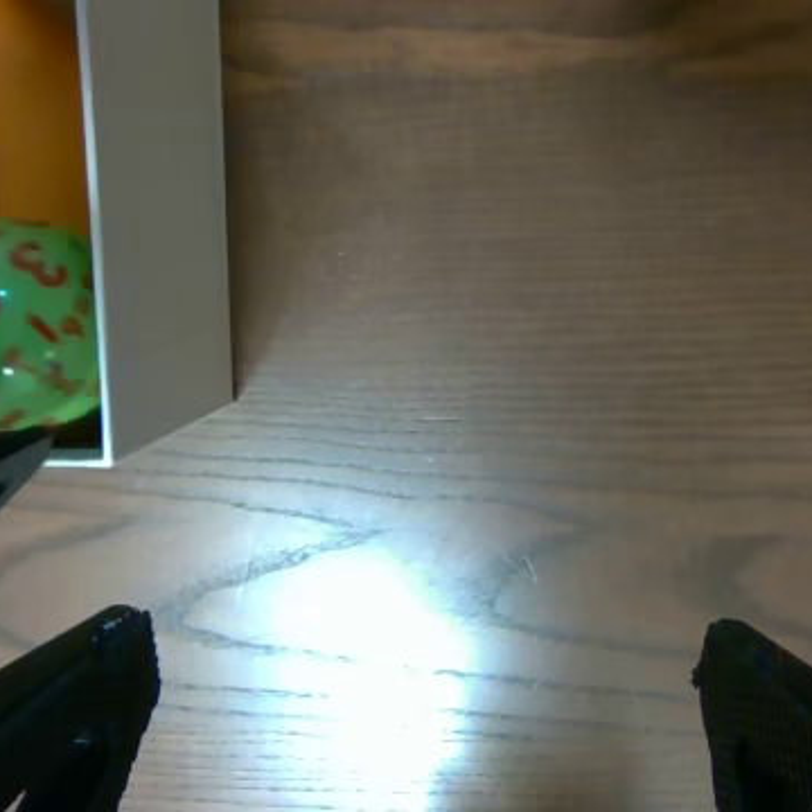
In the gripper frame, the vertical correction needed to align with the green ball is 1.7 cm up.
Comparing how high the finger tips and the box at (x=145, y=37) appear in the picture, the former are lower.
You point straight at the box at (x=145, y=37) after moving 8.5 cm to the left and 8.1 cm up.
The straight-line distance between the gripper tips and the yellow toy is 22.7 cm.
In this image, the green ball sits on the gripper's left.
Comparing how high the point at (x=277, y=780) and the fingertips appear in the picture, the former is lower.
